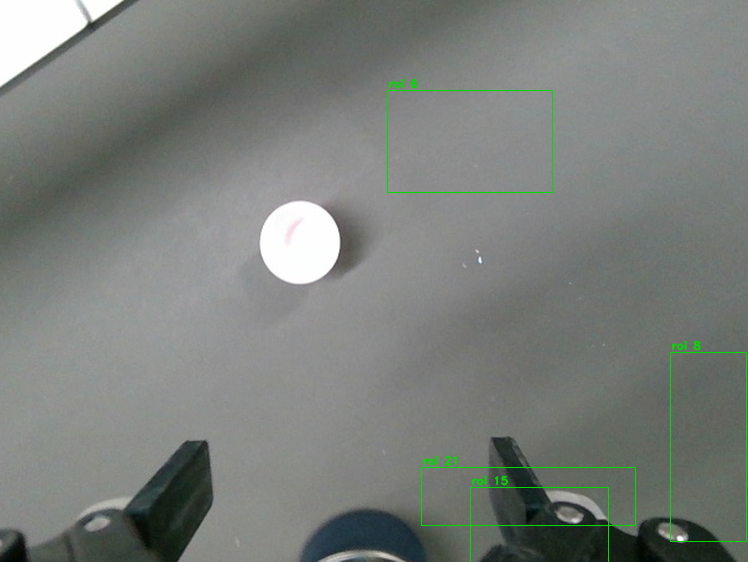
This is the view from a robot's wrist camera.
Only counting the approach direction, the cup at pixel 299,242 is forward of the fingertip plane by 32.5 centimetres.
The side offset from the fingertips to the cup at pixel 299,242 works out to 7.3 centimetres left.
